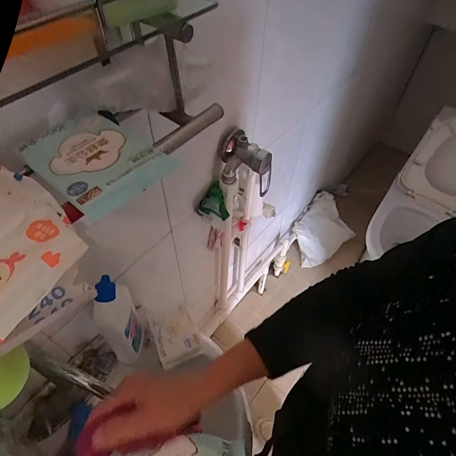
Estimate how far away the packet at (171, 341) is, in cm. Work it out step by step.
Opposite edges: (154, 314), (171, 368)
True size ~ 11.4 cm
Apparent size = sqrt((171 - 154)**2 + (368 - 314)**2) = 57 px
Focal length ~ 330 px
Depth = focal length * true size / apparent size = 330 * 11.4 / 57 = 66.0 cm
